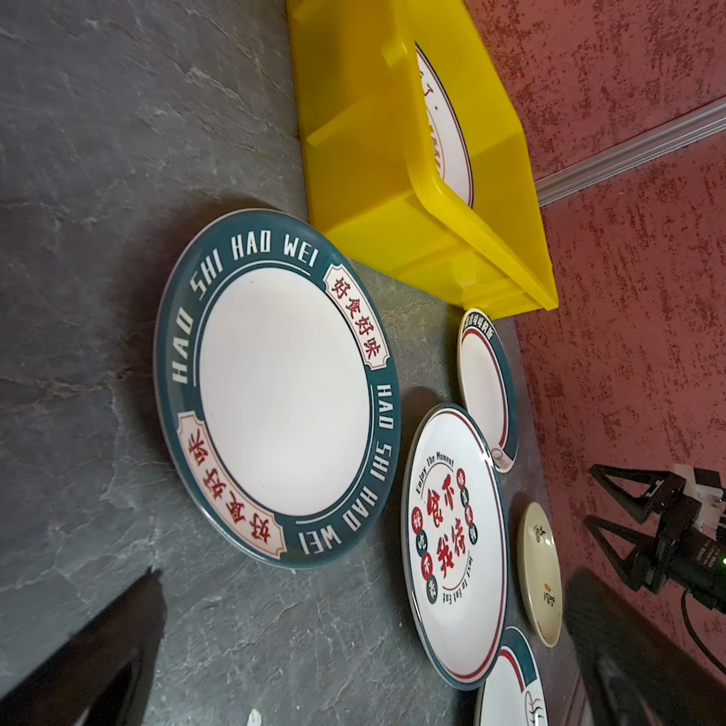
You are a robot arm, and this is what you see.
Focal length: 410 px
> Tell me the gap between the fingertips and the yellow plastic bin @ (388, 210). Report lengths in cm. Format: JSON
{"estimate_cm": 21.3}
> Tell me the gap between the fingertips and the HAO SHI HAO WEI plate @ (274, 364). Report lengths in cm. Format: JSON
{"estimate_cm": 15.0}
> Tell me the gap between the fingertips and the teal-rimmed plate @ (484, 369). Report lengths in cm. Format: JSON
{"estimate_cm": 44.9}
